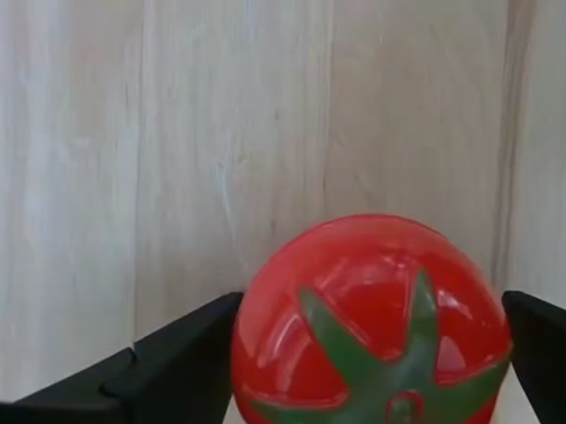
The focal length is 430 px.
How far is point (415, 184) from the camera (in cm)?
11.1
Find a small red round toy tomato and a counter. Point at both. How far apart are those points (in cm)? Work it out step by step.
Small red round toy tomato: pixel (370, 344), depth ~ 7.2 cm
Counter: pixel (72, 156), depth ~ 10.1 cm
Difference in the image plane ~ 7.8 cm
Depth difference = 10.1 - 7.2 = 2.9 cm
Total distance = sqrt(difference in the image plane**2 + depth difference**2) = sqrt(7.8**2 + 2.9**2) = 8.3 cm
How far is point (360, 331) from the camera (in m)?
0.072
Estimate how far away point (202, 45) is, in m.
0.103
